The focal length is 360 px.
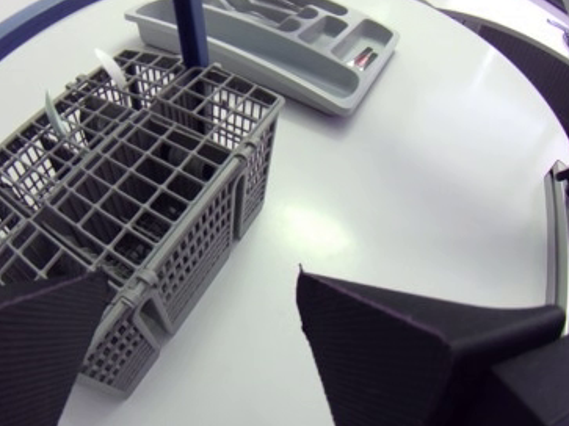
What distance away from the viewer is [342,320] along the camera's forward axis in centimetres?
7.9

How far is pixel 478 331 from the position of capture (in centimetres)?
4.8

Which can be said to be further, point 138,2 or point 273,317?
point 138,2

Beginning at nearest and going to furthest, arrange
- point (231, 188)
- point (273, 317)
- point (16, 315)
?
1. point (16, 315)
2. point (231, 188)
3. point (273, 317)

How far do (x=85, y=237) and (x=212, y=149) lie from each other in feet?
0.290

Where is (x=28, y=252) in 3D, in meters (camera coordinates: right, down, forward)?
(-0.126, 0.023, 0.144)

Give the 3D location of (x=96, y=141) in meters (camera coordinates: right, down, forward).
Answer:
(-0.113, -0.043, 0.191)

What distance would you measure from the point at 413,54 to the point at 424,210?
1.165 ft

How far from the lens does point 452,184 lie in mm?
384

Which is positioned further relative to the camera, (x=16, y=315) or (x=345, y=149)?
(x=345, y=149)

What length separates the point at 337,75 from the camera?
0.441 metres

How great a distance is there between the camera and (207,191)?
181 mm

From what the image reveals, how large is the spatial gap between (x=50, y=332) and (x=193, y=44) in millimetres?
215

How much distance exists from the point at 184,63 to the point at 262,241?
161 millimetres

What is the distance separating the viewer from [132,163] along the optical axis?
0.648 feet

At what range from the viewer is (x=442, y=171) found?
0.393m

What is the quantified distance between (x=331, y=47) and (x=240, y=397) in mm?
426

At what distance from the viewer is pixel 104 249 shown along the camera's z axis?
152 millimetres

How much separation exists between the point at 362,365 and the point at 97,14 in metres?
0.723

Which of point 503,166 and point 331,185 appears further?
point 503,166

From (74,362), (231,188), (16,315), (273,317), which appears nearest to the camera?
(16,315)

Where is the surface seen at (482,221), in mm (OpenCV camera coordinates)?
(225, 13, 358)

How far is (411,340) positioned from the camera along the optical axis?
0.054m
